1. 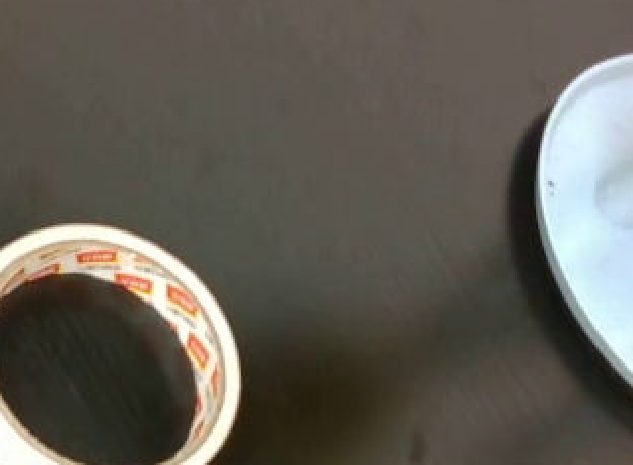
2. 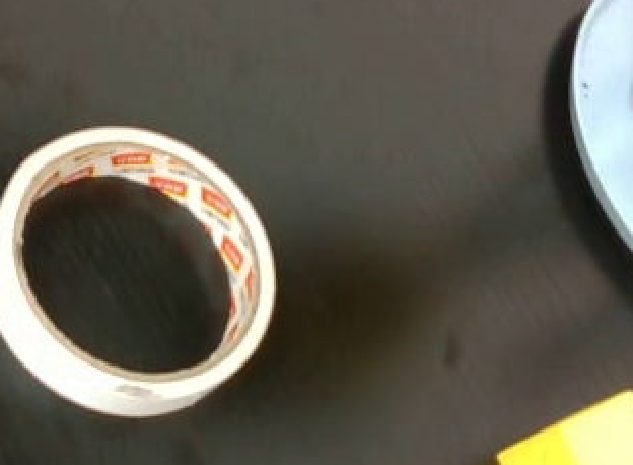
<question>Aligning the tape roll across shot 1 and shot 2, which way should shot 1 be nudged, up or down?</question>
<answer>Up.</answer>
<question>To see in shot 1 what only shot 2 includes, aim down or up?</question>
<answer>Down.</answer>
